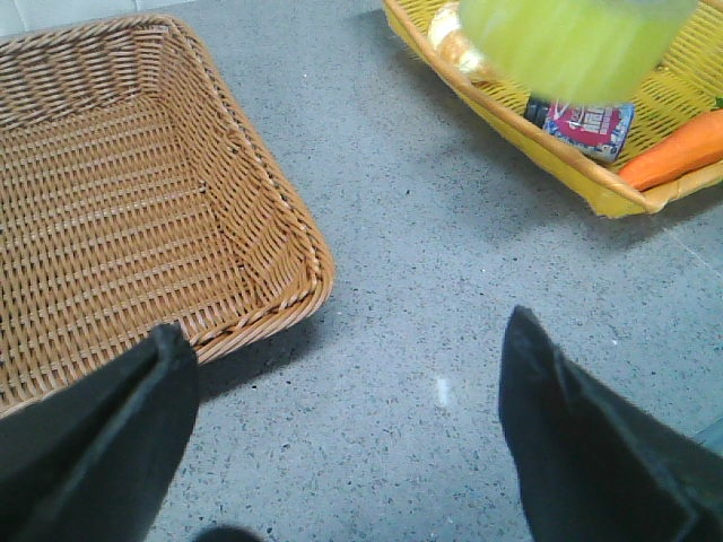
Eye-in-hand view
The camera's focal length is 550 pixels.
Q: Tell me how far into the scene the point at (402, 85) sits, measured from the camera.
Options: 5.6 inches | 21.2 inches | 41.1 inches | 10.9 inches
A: 21.2 inches
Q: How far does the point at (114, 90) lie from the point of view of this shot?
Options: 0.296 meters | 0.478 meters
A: 0.478 meters
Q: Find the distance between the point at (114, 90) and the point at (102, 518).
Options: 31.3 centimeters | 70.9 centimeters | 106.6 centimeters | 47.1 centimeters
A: 47.1 centimeters
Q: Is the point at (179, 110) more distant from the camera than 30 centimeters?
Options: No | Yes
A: Yes
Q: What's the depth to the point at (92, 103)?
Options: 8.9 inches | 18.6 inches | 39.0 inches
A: 18.6 inches
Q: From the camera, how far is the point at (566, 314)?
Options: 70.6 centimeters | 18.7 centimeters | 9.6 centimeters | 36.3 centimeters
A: 36.3 centimeters
